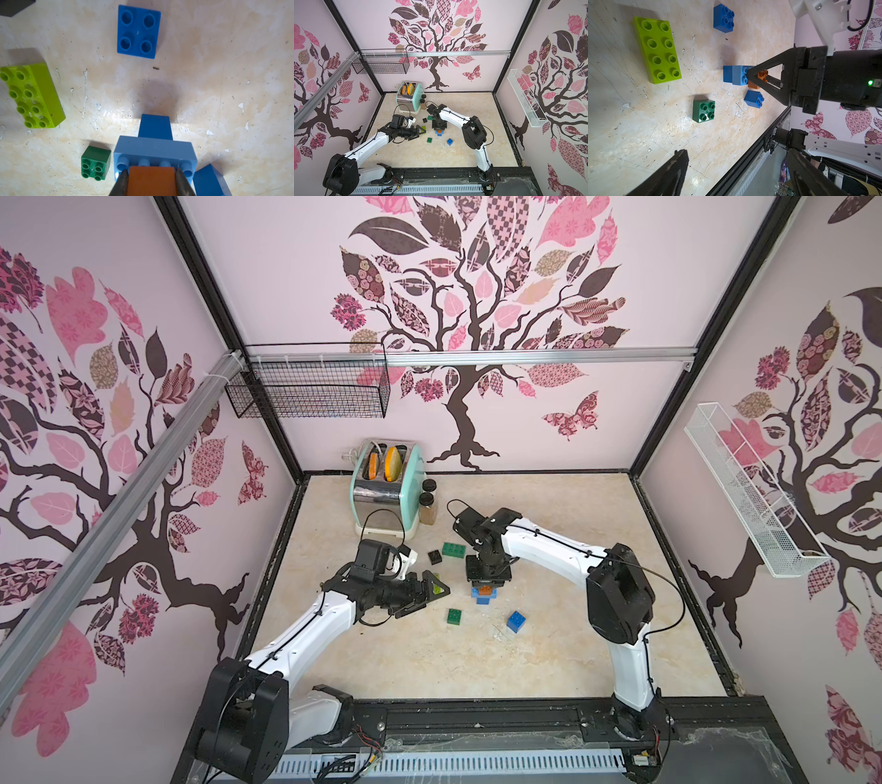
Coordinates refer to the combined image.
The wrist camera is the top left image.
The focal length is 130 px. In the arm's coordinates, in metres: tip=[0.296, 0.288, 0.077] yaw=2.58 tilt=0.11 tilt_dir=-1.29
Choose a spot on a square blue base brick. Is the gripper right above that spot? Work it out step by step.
Square blue base brick: at (155, 127)
Where the gripper would land: (151, 176)
Error right in the image ~ 0.001 m
Error up in the image ~ 0.012 m
Image right, in the arm's axes = (cos(yaw), sin(yaw)) = (cos(2.58), sin(2.58)) = (-0.846, 0.533)
Image up, in the arm's axes = (-sin(yaw), cos(yaw)) = (-0.533, -0.846)
Move = error right * image right + error up * image up = 0.001 * (-0.846, 0.533) + 0.012 * (-0.533, -0.846) = (-0.007, -0.010) m
New position = tip + move = (0.296, 0.288) + (-0.007, -0.010) = (0.289, 0.278) m
Length of the move = sqrt((-0.007)**2 + (-0.010)**2) = 0.012 m
Lined up (within 0.02 m)? 0.012 < 0.02, so yes
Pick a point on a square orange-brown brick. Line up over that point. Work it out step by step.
Square orange-brown brick: at (151, 186)
Where the gripper would land: (151, 176)
Error right in the image ~ 0.002 m
Error up in the image ~ 0.010 m, after correcting for the viewing angle (in raw pixels, the point is below the landing spot)
Image right, in the arm's axes = (cos(yaw), sin(yaw)) = (cos(2.58), sin(2.58)) = (-0.846, 0.533)
Image up, in the arm's axes = (-sin(yaw), cos(yaw)) = (-0.533, -0.846)
Move = error right * image right + error up * image up = 0.002 * (-0.846, 0.533) + 0.010 * (-0.533, -0.846) = (-0.007, -0.007) m
New position = tip + move = (0.296, 0.288) + (-0.007, -0.007) = (0.289, 0.281) m
Length of the move = sqrt((-0.007)**2 + (-0.007)**2) = 0.010 m
Lined up before moving (within 0.02 m)? 0.010 < 0.02, so yes
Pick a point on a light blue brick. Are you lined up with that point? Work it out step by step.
Light blue brick: at (154, 150)
Where the gripper would land: (151, 176)
Error right in the image ~ 0.001 m
Error up in the image ~ 0.013 m
Image right, in the arm's axes = (cos(yaw), sin(yaw)) = (cos(2.58), sin(2.58)) = (-0.846, 0.533)
Image up, in the arm's axes = (-sin(yaw), cos(yaw)) = (-0.533, -0.846)
Move = error right * image right + error up * image up = 0.001 * (-0.846, 0.533) + 0.013 * (-0.533, -0.846) = (-0.008, -0.010) m
New position = tip + move = (0.296, 0.288) + (-0.008, -0.010) = (0.288, 0.278) m
Length of the move = sqrt((-0.008)**2 + (-0.010)**2) = 0.013 m
Lined up (within 0.02 m)? 0.013 < 0.02, so yes
